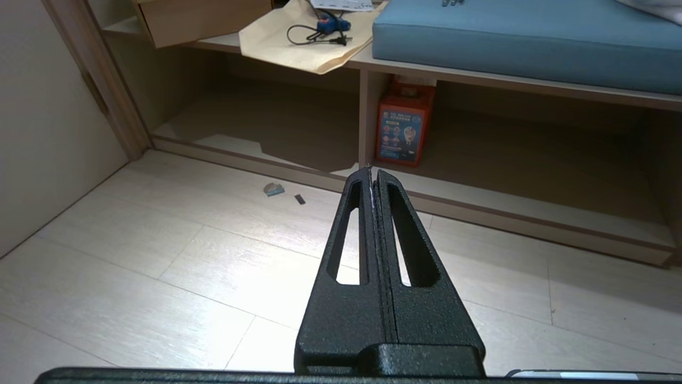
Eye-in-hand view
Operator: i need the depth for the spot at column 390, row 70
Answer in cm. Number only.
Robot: 77.5
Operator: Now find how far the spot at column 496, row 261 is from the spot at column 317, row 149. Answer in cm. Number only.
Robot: 62.0
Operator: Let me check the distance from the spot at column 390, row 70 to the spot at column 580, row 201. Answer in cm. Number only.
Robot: 62.9
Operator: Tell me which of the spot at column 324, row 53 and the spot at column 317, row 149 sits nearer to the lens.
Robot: spot at column 324, row 53
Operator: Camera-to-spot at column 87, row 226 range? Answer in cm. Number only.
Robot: 99.6
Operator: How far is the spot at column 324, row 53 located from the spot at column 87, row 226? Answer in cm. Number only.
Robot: 83.8
